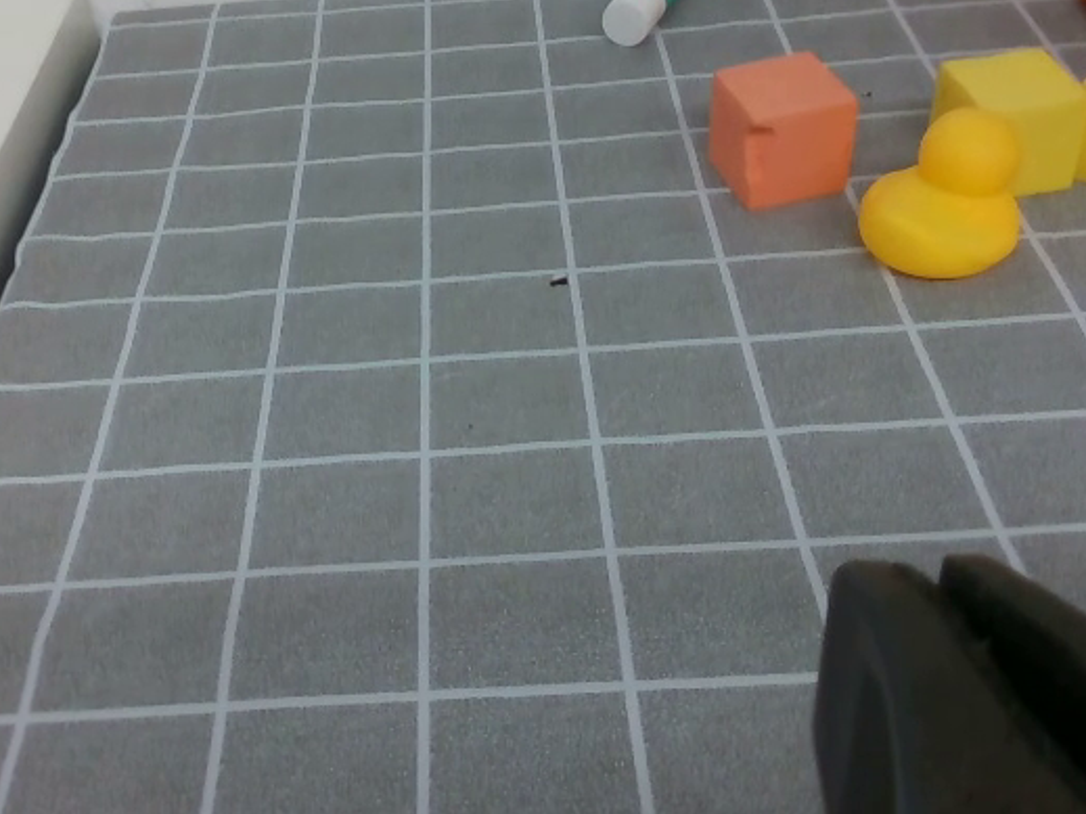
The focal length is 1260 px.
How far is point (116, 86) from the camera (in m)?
0.593
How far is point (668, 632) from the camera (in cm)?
32.4
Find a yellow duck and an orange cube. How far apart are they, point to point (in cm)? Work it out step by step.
Yellow duck: at (942, 216), depth ~ 41.1 cm
Orange cube: at (783, 116), depth ~ 43.8 cm
Offset in the image plane ~ 5.7 cm
Depth offset = 43.8 - 41.1 = 2.7 cm
Distance = sqrt(offset in the image plane**2 + depth offset**2) = sqrt(5.7**2 + 2.7**2) = 6.3 cm
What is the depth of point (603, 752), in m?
0.301
